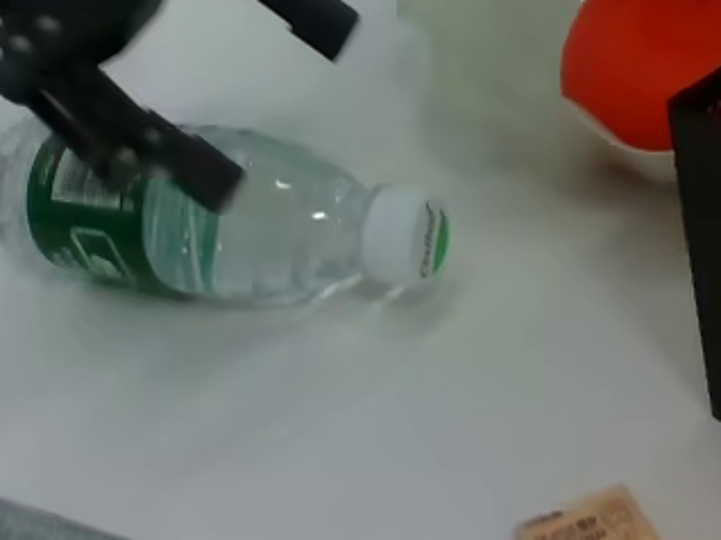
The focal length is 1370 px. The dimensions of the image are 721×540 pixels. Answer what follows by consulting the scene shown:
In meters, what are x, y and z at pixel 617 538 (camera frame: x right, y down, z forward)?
(0.066, 0.069, 0.365)

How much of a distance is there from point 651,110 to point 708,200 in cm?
11.6

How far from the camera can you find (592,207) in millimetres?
487

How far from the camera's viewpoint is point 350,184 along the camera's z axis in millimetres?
462

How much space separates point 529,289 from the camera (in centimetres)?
46.2

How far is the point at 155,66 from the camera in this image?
0.639m

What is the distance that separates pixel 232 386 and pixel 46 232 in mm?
92

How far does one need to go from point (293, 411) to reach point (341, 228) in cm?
6.2

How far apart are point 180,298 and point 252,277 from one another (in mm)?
38

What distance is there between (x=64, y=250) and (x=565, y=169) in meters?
0.185

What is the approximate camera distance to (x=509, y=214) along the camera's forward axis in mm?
494

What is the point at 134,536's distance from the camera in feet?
1.374

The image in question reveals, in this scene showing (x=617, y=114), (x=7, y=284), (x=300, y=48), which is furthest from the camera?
(x=300, y=48)

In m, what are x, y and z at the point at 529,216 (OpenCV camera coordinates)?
(0.060, -0.019, 0.490)

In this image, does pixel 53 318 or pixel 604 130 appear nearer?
pixel 604 130

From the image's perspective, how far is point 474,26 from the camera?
1.736 ft

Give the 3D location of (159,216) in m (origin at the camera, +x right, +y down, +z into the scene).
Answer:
(-0.068, -0.018, 0.464)

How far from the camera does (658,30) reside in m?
0.460

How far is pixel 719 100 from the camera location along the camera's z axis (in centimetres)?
34.5

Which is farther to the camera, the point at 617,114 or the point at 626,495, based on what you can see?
the point at 617,114

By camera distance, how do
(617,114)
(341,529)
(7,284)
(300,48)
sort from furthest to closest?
(300,48)
(7,284)
(617,114)
(341,529)

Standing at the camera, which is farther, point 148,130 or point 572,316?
point 572,316

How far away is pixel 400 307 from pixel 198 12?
263mm
